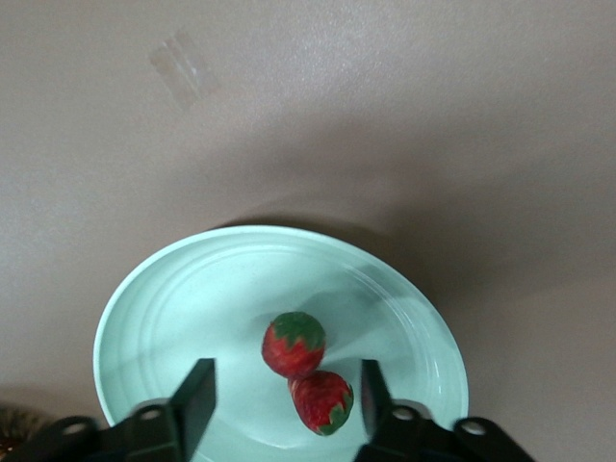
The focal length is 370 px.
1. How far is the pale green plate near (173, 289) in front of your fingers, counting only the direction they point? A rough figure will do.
Roughly 4 centimeters.
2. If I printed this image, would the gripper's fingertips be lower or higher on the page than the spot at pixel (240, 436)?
Higher.
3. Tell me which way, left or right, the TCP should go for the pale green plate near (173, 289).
Left.
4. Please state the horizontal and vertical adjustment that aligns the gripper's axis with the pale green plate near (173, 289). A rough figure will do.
Left by 6 centimeters; up by 3 centimeters.
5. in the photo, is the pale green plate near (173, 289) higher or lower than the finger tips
Higher.
